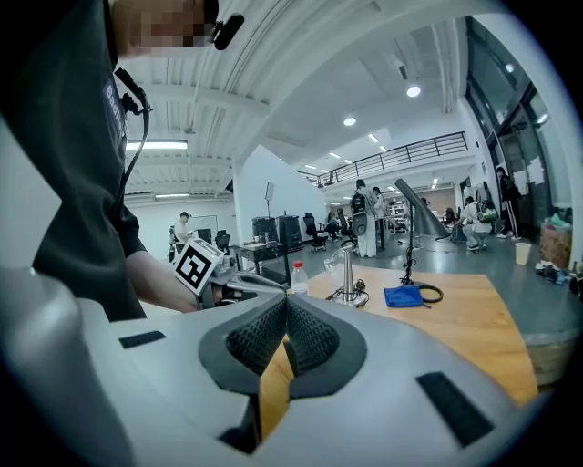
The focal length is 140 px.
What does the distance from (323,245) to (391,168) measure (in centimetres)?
396.4

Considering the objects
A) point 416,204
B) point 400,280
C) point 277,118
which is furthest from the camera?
point 277,118

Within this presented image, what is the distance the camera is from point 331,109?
119.12 inches

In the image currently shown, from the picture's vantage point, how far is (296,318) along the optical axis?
93 millimetres

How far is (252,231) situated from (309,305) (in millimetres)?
3316

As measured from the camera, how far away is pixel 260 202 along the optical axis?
135.08 inches

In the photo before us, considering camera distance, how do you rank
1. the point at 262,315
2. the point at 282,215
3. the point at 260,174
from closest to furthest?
the point at 262,315
the point at 260,174
the point at 282,215

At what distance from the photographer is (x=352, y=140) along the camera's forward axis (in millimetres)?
4231

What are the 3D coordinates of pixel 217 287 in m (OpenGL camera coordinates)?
(-0.123, -0.093, -0.201)

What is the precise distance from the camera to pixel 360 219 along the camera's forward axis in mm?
2346

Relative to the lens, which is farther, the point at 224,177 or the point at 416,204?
the point at 224,177

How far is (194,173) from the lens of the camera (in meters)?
3.23

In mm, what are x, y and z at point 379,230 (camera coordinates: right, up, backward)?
(2012, 17, -2879)

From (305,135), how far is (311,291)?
15.099 feet

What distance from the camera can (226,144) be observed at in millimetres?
2391

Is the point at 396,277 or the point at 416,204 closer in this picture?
the point at 416,204

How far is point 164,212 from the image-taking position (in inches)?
132.54

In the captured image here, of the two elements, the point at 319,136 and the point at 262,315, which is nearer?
the point at 262,315

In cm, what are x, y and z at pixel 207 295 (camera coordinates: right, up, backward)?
(-13.3, -10.2, -18.4)

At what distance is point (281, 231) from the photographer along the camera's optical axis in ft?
12.48

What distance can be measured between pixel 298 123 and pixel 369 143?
3.15 metres

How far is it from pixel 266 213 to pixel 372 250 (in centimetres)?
261.6

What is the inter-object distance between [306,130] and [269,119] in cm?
256.7
